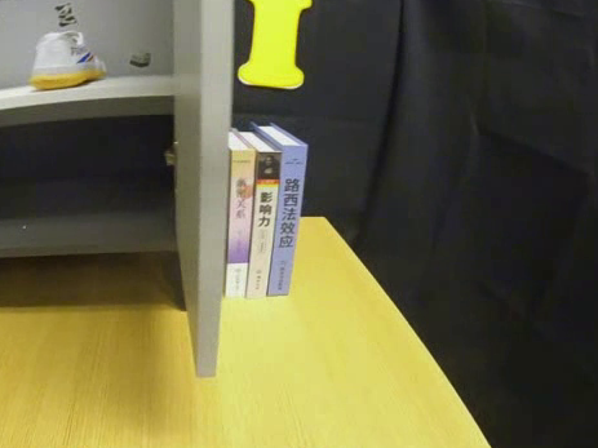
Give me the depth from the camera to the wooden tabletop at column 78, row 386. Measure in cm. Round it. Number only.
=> 37
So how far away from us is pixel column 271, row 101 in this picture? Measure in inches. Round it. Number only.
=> 35
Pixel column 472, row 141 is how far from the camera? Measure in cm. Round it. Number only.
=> 87
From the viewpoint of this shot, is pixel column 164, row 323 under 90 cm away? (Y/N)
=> Y.
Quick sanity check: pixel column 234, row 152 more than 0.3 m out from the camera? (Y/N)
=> Y.
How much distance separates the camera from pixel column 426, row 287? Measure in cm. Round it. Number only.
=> 102
